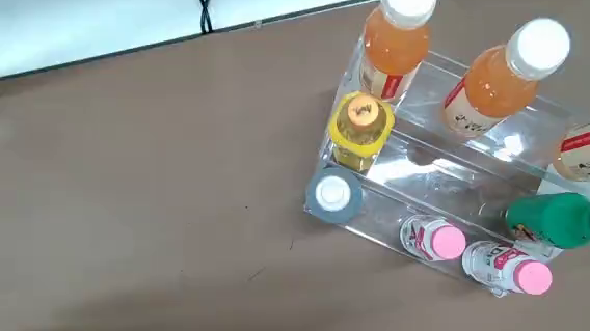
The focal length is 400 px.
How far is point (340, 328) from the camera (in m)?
0.67
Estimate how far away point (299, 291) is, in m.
0.68
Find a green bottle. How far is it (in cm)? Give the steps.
Location: (564, 221)
Edges: (576, 193), (576, 246)
Span in the image = 246 − 193 = 53 px
Actual span ≈ 5.9 cm
Distance = focal length × actual span / span in the image = 400 × 5.9 / 53 = 44.5 cm
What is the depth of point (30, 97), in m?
0.70
